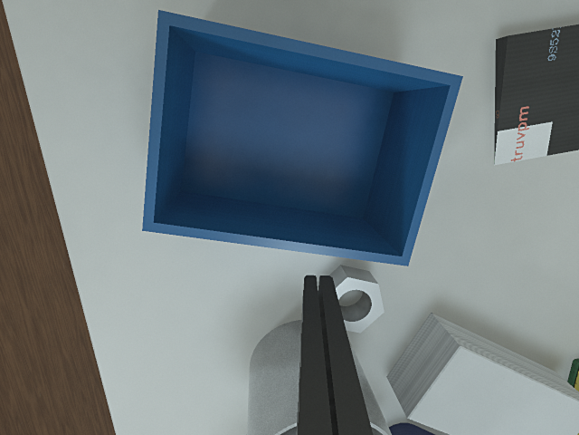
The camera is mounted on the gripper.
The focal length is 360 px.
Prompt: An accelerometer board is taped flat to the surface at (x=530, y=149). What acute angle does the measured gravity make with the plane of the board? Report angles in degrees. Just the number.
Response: 82

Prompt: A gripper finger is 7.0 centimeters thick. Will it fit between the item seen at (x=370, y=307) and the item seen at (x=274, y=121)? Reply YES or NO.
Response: NO

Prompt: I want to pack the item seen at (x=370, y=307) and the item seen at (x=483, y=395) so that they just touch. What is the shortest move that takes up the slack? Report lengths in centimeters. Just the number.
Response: 4.6

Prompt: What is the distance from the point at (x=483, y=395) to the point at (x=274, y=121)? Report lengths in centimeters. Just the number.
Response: 23.2

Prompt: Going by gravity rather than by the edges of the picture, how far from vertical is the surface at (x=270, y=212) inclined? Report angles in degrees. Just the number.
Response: 0

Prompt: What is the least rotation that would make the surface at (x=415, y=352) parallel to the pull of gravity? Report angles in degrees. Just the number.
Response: 0

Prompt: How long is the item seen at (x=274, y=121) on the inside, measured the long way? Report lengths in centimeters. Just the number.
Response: 12.0

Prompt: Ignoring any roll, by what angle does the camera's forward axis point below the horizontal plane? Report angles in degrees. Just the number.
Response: 73

